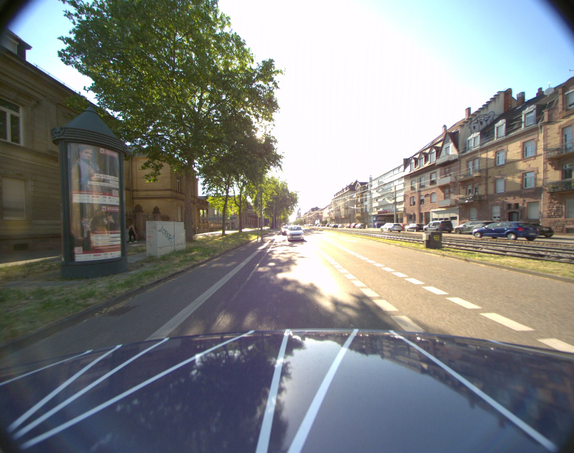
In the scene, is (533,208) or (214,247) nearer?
(214,247)

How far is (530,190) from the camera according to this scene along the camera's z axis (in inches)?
866

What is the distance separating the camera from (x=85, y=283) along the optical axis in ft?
18.9

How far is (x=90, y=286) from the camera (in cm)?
554

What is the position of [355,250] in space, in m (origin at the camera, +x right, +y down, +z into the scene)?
(4.03, 1.29, 11.99)

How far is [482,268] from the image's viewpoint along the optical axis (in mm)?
6456

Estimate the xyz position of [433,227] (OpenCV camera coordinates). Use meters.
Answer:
(21.55, -0.14, 29.89)

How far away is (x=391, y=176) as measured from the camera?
50.6m

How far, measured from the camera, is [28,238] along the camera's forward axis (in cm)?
1047

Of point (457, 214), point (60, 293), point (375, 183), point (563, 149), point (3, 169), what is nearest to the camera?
point (60, 293)

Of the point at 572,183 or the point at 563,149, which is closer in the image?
the point at 572,183

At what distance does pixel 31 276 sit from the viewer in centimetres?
634

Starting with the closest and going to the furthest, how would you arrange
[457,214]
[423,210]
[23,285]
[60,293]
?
[60,293] < [23,285] < [457,214] < [423,210]

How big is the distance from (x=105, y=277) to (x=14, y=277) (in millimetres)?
2826

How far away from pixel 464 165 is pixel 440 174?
485 centimetres

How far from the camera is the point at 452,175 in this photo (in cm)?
3313

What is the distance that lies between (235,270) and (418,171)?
44560 mm

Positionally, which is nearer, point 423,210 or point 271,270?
point 271,270

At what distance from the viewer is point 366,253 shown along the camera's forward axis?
35.2 feet

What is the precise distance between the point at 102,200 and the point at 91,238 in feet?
3.81

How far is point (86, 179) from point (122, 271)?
299cm

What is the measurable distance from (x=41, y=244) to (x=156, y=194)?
1361 centimetres

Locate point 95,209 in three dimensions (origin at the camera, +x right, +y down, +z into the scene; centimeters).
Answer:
(-570, -58, 596)
